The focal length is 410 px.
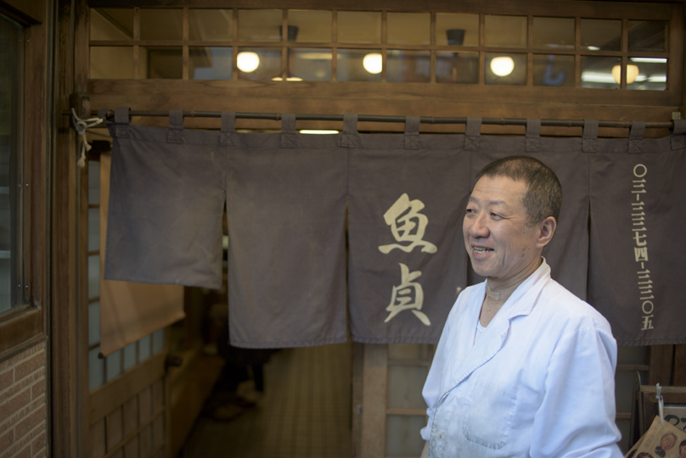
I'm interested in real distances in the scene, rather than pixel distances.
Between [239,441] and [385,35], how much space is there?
5443 mm

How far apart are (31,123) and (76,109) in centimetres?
29

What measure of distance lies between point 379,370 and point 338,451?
2.89 meters

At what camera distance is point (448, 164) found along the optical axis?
300 centimetres

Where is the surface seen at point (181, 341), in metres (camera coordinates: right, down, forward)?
(-2.92, 2.03, 7.37)

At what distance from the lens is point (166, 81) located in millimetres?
3122

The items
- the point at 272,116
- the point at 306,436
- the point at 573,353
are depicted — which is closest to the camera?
the point at 573,353

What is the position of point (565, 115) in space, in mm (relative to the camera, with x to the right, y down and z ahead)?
(1682, -856, 3107)

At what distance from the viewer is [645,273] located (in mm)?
3039

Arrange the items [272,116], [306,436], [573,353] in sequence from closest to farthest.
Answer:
[573,353]
[272,116]
[306,436]

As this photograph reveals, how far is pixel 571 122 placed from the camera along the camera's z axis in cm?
292

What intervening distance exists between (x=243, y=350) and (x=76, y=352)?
11.6 feet

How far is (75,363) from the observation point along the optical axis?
3086mm

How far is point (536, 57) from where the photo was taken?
10.5 feet

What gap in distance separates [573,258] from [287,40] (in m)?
2.69

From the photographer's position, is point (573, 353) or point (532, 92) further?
point (532, 92)

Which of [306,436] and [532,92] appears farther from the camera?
[306,436]

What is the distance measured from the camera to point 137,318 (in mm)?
3729

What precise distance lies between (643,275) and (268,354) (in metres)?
5.49

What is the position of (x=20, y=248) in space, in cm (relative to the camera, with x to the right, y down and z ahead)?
(-220, 13, 279)

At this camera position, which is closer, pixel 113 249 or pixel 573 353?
pixel 573 353

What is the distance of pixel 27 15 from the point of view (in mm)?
2681

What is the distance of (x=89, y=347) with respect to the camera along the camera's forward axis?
10.9 feet
